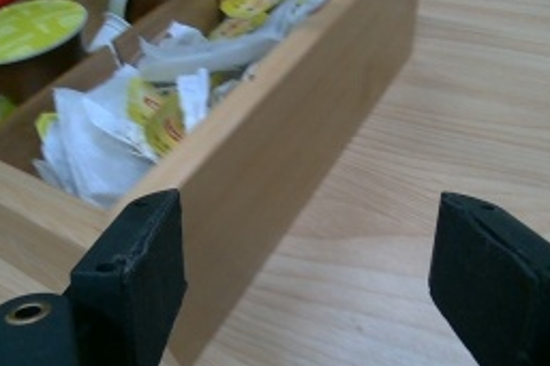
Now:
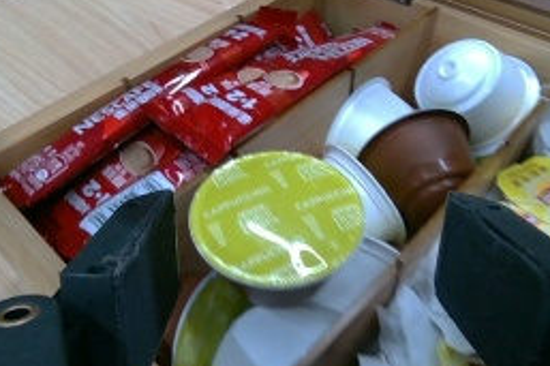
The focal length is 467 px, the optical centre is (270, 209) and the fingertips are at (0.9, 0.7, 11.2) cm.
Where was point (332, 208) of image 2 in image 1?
[59, 18]
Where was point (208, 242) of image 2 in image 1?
out of view
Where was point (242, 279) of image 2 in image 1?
out of view
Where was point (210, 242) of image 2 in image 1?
out of view
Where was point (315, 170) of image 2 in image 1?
[54, 3]
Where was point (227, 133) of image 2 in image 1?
out of view
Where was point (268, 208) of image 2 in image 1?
[12, 26]
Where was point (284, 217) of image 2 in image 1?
[22, 27]
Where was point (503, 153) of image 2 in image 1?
out of view
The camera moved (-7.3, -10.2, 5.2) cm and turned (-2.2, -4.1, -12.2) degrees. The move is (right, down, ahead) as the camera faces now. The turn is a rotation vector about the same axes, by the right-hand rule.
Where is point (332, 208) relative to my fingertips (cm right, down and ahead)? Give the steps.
In image 1: (59, 18)
Lens distortion: small
With the camera's turn undone = (59, 18) rotated by (2.2, 4.1, 12.2) degrees = (140, -35)
Parallax in y = -35 - 208 = -243 px
Pixels from centre = -35 - 209 = -244 px
Depth = (focal length · move down - pixels from centre · move ahead) / parallax = (467 · (-10.2) - (-244) · 5.2) / (-243) = (-4763.4 - (-1268.8)) / (-243) = -3494.6 / (-243) = 14.4 cm
Right of the camera = (x - centre x) · depth / focal length = (332 - 270) · 14.4 / 467 = 1.9 cm
Down from the camera = (y - centre y) · depth / focal length = (208 - 209) · 14.4 / 467 = 0.0 cm
From the fingertips = (right, down, depth) - fingertips = (1.9, 0.0, 14.4) - (0.9, 0.7, 11.2) = (1.0, -0.7, 3.2) cm
Between the fingers? no
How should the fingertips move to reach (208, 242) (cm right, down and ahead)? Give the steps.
In image 1: out of view, so can't triangulate
Depth by eye ≈ 13.4 cm
Right of the camera = (x - centre x) · depth / focal length = (208 - 270) · 13.4 / 467 = -1.8 cm
Down from the camera = (y - centre y) · depth / focal length = (242 - 209) · 13.4 / 467 = 0.9 cm
From the fingertips = (right, down, depth) - fingertips = (-1.8, 0.9, 13.4) - (0.9, 0.7, 11.2) = (-2.7, 0.2, 2.2) cm
Between the fingers? no
